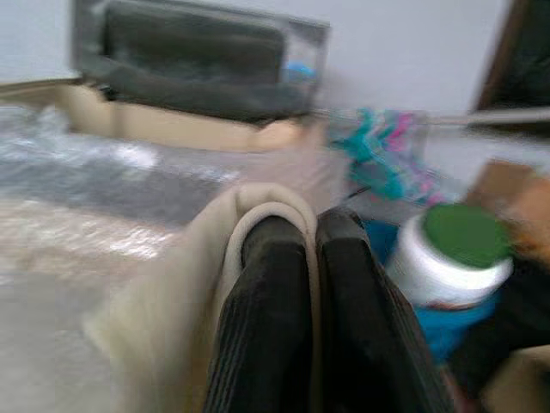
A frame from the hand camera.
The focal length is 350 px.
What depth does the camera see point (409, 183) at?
25 in
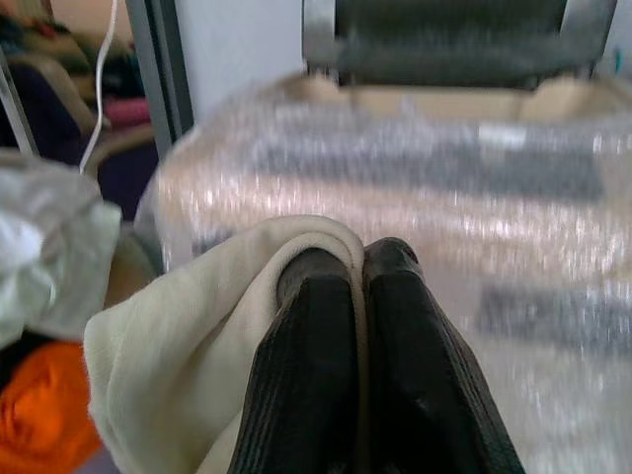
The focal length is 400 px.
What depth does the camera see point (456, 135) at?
13 in
